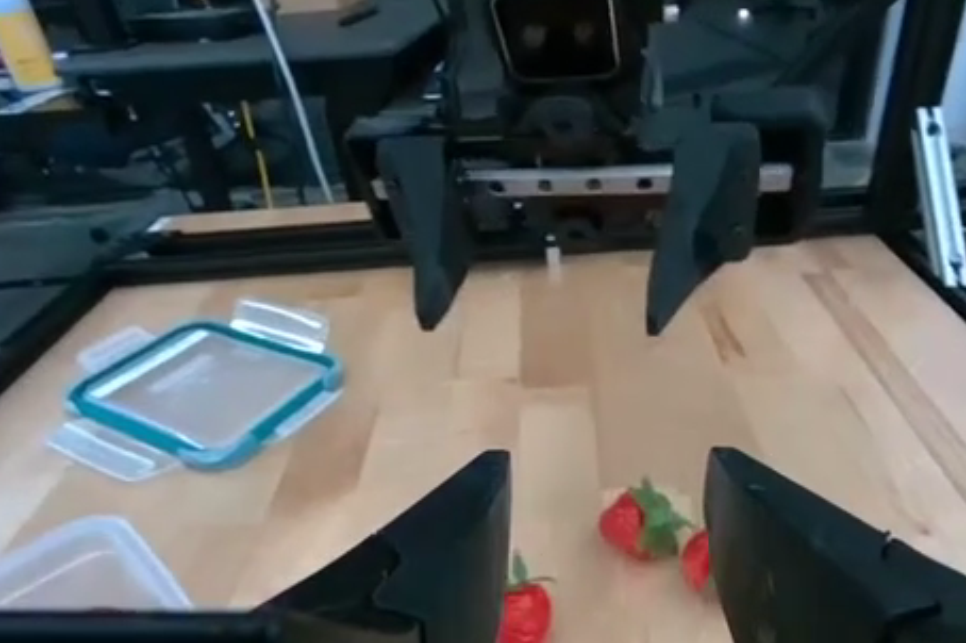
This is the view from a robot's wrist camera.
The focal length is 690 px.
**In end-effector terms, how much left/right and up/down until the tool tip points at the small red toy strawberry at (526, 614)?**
Adjust 0.018 m left and 0.144 m down.

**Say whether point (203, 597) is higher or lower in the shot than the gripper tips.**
Point (203, 597) is lower in the shot.

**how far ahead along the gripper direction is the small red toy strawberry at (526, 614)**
The small red toy strawberry at (526, 614) is 0.143 m ahead.

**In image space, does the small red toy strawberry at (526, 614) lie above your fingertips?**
No.

